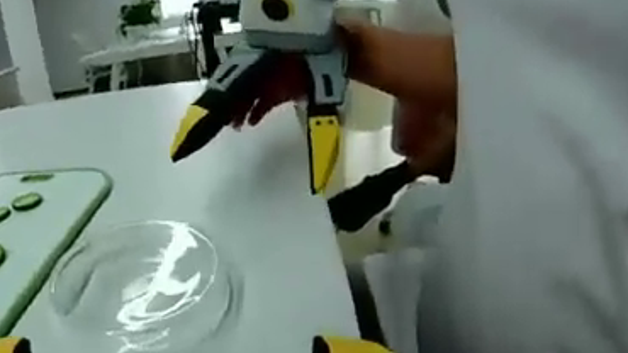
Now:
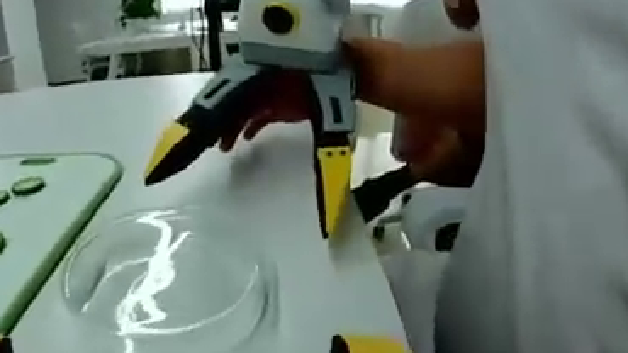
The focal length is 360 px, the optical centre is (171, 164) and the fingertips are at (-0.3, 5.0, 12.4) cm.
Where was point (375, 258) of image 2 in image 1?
[341, 258]
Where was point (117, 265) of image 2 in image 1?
[104, 271]
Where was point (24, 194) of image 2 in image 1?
[24, 209]
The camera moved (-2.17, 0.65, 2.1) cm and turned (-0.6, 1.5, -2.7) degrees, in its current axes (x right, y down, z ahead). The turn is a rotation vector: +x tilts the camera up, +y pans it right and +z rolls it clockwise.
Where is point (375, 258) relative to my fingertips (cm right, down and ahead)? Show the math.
Match in image 1: (341, 258)
Lens distortion: too large to triangulate
Estimated depth ~ 17.9 cm
Right of the camera ~ 11.9 cm
Down from the camera ~ 5.5 cm
Offset = (right, down, depth) - fingertips = (11.9, 5.5, 17.9) - (-0.3, 5.0, 12.4) = (12.2, 0.5, 5.5) cm
Is that point where the fingertips would close? no
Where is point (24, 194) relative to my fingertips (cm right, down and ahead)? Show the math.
Match in image 1: (24, 209)
Lens distortion: too large to triangulate
Estimated depth ~ 29.0 cm
Right of the camera ~ -12.6 cm
Down from the camera ~ 2.6 cm
Offset = (right, down, depth) - fingertips = (-12.6, 2.6, 29.0) - (-0.3, 5.0, 12.4) = (-12.3, -2.4, 16.6) cm
Is that point where the fingertips would close? no
